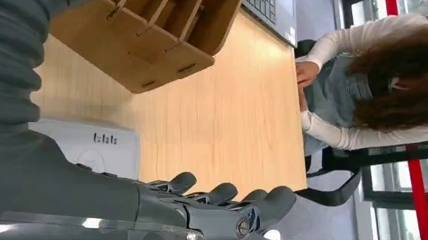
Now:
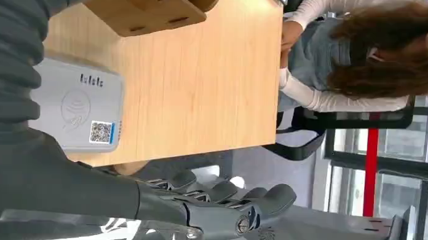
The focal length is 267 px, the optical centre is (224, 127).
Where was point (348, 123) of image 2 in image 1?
[382, 157]
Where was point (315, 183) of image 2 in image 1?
[360, 230]
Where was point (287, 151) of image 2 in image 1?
[322, 196]
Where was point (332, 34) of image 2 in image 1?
[348, 71]
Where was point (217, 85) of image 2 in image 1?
[237, 132]
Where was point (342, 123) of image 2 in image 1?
[376, 158]
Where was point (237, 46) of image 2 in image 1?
[253, 92]
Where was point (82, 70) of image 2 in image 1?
[95, 130]
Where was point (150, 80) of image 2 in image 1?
[167, 134]
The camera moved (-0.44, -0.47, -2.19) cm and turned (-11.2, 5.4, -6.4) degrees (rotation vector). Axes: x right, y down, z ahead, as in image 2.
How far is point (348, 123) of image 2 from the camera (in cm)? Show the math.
Same point in image 1: (382, 157)
Lens distortion: small
Corrected for the turn = (382, 157) rotated by (11.2, -5.4, 6.4) degrees = (347, 120)
Disparity in y = 120 − 123 = -3 px, too small to triangulate
Estimated depth ≈ 110.9 cm
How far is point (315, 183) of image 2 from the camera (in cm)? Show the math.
Same point in image 1: (360, 230)
Lens distortion: small
Corrected for the turn = (360, 230) rotated by (11.2, -5.4, 6.4) degrees = (315, 182)
Disparity in y = 182 − 183 = -1 px, too small to triangulate
Estimated depth ≈ 315.2 cm
